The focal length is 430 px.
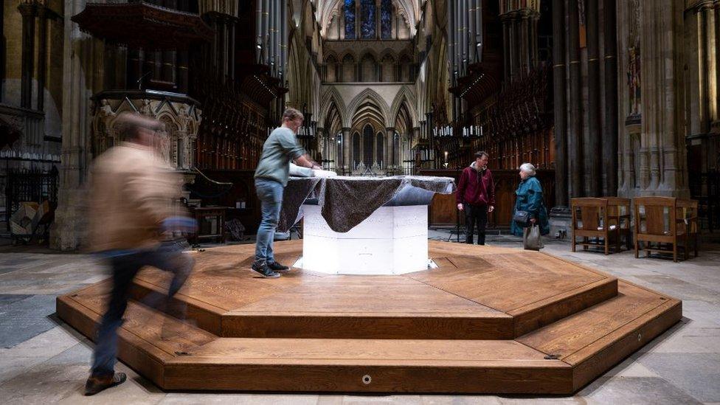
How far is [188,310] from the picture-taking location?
282 centimetres

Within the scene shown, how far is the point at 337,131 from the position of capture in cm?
4134

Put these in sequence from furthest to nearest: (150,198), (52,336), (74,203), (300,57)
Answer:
(300,57) > (74,203) > (52,336) > (150,198)

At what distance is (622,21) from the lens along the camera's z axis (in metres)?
8.17

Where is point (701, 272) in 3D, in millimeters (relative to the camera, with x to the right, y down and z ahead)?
(4189, 859, 5312)

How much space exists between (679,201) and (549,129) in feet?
16.7

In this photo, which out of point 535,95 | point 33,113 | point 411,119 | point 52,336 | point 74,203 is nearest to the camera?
point 52,336

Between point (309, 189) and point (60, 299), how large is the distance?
216cm

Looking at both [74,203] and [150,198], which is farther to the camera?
[74,203]

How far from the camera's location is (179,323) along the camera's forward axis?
280 cm

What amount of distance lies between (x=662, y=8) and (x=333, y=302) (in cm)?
807

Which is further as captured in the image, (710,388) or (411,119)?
(411,119)

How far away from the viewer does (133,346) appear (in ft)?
8.02

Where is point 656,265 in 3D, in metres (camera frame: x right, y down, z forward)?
(4.01, 0.85, 5.86)

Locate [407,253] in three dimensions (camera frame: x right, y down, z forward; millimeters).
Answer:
(420, 449, 3824)

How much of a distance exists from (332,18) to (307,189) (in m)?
36.5

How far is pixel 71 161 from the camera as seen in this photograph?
24.8 feet

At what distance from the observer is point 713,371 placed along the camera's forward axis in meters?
2.38

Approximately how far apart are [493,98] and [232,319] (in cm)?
1347

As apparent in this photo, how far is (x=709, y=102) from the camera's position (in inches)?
551

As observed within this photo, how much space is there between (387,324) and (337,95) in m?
35.3

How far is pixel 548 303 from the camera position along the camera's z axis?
2764mm

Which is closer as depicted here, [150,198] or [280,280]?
[150,198]
